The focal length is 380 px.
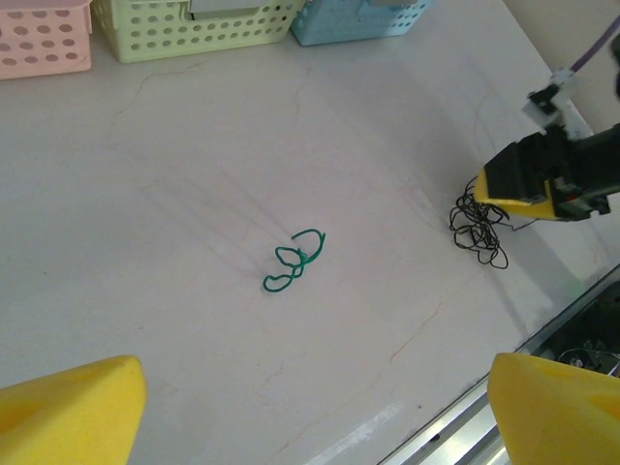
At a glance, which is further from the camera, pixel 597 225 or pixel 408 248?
pixel 597 225

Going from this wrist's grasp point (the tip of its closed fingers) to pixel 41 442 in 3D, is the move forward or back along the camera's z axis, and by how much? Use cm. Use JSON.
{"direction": "back", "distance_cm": 3.2}

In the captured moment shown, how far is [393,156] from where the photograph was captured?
1.499 feet

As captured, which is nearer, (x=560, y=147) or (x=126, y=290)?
(x=126, y=290)

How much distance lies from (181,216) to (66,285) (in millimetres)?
101

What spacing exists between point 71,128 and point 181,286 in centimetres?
16.6

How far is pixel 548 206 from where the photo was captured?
15.55 inches

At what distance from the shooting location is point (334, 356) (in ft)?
1.109

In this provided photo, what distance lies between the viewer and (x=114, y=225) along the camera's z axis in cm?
30.7

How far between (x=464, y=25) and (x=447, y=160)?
0.302 meters

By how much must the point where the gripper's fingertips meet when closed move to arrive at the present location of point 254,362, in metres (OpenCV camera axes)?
(-0.047, 0.072, 0.216)

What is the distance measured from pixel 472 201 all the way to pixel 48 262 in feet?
1.450

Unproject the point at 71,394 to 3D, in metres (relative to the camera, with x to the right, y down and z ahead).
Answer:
(-0.046, 0.031, 0.072)

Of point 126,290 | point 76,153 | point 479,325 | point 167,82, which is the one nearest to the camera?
point 126,290

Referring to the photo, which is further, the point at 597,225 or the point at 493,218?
the point at 597,225

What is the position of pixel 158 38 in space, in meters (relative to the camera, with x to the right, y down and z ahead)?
(-0.141, -0.179, 0.349)

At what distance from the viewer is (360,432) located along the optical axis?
32.3 centimetres

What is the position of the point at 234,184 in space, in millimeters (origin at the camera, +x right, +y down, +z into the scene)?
(-72, -45, 362)

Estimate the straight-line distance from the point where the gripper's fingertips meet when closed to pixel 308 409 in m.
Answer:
0.246

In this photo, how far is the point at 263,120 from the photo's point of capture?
1.319ft

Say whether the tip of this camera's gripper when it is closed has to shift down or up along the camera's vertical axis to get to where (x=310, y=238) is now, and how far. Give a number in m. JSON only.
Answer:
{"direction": "up", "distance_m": 0.028}

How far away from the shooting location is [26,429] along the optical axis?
0.061 meters

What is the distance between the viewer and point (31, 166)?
0.980ft

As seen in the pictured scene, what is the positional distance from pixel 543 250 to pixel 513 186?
0.650 feet

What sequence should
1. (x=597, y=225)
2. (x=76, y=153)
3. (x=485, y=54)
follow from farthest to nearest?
(x=485, y=54)
(x=597, y=225)
(x=76, y=153)

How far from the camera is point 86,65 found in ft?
1.103

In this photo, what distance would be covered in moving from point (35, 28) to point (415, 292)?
1.297 ft
